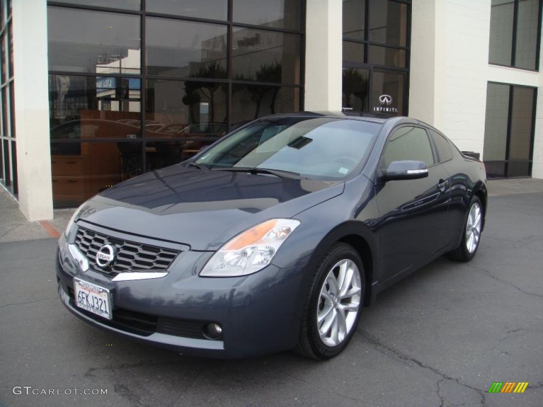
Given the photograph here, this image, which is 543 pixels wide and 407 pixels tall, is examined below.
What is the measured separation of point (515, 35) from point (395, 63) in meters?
4.22

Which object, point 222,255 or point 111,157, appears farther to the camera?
point 111,157

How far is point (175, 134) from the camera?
9422 mm

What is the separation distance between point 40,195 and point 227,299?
5.74 m

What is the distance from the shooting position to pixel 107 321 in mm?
3006

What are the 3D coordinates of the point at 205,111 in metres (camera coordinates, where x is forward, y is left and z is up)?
(9.72, 1.20, 1.67)

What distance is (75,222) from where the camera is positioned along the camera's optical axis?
351 cm

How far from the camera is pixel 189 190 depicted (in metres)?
3.56

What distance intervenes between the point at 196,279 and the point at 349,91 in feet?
31.6

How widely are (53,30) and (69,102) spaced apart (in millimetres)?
1105

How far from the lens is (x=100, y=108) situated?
8586 mm

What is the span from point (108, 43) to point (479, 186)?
6.11 metres

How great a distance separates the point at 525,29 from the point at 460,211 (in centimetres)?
1177

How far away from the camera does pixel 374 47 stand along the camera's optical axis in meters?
12.2

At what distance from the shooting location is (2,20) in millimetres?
9742

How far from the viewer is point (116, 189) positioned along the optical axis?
3.82 metres

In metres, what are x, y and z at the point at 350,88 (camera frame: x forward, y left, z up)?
(11.75, -1.74, 2.53)

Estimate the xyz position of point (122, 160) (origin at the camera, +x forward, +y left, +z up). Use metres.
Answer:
(8.88, 2.47, 0.71)

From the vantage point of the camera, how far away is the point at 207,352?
2.79 meters

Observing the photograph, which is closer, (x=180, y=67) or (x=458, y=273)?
(x=458, y=273)

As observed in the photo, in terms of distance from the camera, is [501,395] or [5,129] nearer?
[501,395]

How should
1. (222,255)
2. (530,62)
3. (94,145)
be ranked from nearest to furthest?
(222,255), (94,145), (530,62)

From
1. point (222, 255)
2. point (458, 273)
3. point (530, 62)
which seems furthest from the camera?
point (530, 62)
